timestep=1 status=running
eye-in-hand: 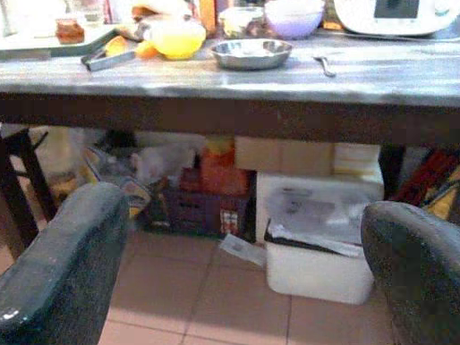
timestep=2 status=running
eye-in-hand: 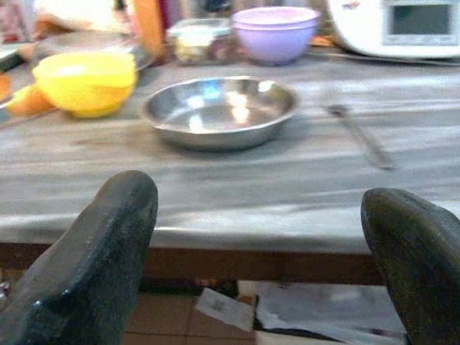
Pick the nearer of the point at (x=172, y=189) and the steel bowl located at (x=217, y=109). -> That would be the point at (x=172, y=189).
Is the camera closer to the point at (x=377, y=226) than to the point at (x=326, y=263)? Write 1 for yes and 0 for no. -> 1
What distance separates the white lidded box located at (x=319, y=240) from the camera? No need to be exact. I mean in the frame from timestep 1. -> The depth is 92 centimeters.
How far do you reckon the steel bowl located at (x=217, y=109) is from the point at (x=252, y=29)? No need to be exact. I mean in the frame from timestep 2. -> About 22 centimeters, straight-line.
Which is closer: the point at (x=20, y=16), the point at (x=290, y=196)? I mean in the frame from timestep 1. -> The point at (x=290, y=196) is in front.
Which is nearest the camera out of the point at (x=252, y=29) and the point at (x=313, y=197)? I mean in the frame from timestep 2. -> The point at (x=313, y=197) is closer to the camera.
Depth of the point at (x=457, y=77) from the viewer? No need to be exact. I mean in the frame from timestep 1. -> Roughly 58 centimeters.
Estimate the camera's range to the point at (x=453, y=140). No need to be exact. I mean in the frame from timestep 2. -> The camera is 31 centimeters from the point at (x=453, y=140).
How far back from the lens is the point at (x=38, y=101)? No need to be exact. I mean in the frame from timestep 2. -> Depth: 40 centimeters.
